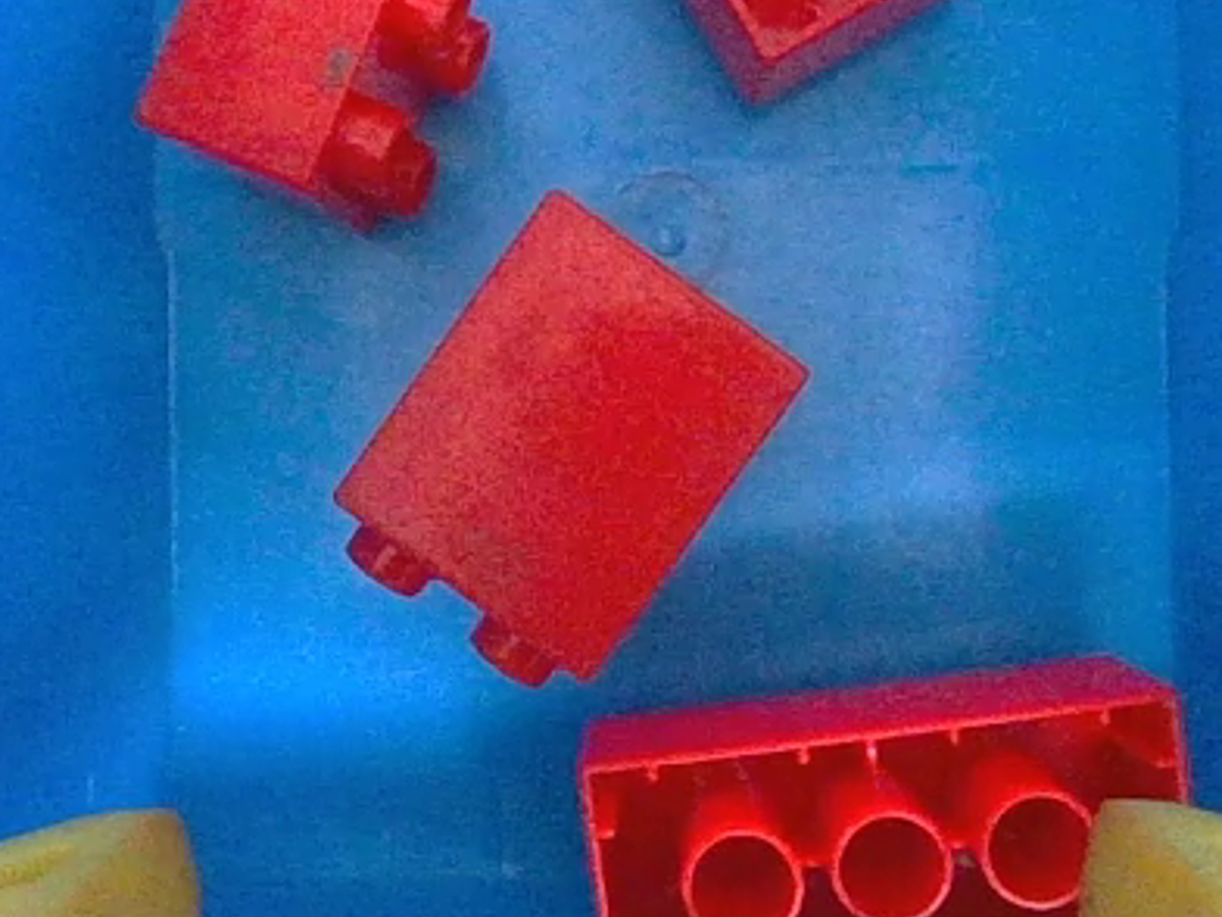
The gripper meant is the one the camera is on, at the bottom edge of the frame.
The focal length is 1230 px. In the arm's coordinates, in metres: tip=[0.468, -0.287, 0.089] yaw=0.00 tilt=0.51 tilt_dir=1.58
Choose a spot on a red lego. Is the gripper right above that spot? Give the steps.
Red lego: pixel (883, 849)
Where the gripper would land: (635, 769)
Error right in the picture ≈ 0.026 m
Error up in the picture ≈ -0.008 m
Picture right, in the arm's axes = (cos(yaw), sin(yaw)) = (cos(0.00), sin(0.00)) = (1.000, 0.000)
Picture up, in the arm's axes = (-sin(yaw), cos(yaw)) = (0.000, 1.000)
Move = error right × picture right + error up × picture up = 0.026 × (1.000, 0.000) + (-0.008) × (0.000, 1.000) = (0.026, -0.008) m
Goal = tip + move = (0.468, -0.287) + (0.026, -0.008) = (0.494, -0.295) m
Length of the move = √(0.026² + (-0.008)²) = 0.027 m
Lined up (within 0.02 m)? 0.027 ≥ 0.02, so no
